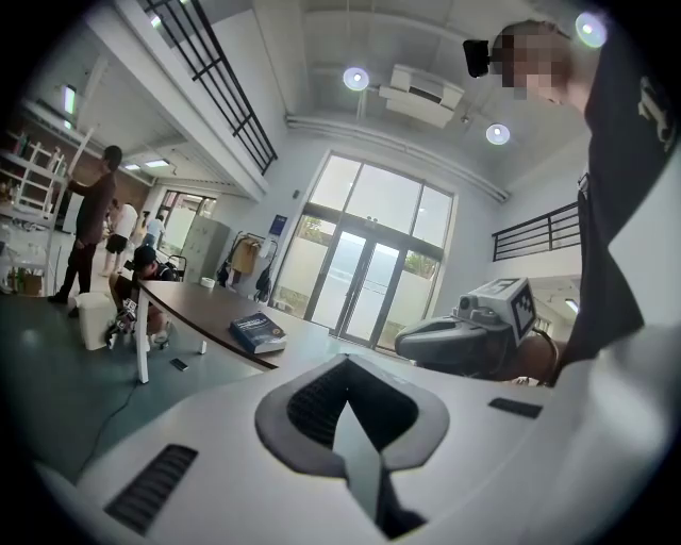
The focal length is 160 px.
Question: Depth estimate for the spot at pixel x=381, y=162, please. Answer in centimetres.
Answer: 369.5 centimetres

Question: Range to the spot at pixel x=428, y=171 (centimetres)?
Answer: 345.6 centimetres

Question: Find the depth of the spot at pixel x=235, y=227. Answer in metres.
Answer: 3.372 metres

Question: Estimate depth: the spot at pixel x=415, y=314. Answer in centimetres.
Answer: 350.5 centimetres

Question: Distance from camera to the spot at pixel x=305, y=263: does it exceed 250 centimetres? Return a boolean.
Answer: True

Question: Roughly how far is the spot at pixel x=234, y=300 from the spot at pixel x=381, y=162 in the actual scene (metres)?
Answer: 4.479 metres

